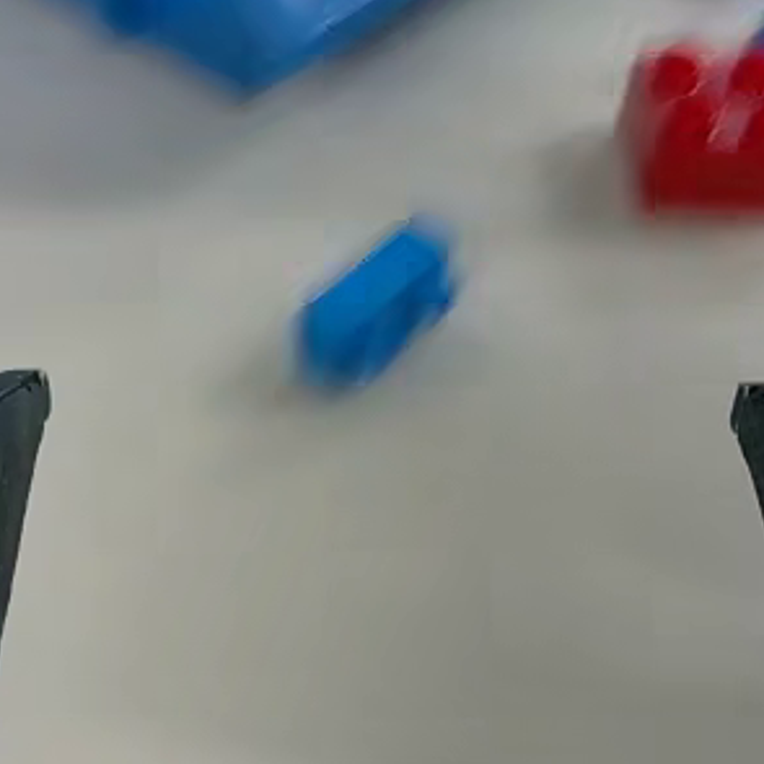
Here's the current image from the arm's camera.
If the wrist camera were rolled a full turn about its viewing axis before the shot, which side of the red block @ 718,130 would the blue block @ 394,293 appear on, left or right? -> left
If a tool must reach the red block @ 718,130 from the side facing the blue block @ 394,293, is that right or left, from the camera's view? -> left
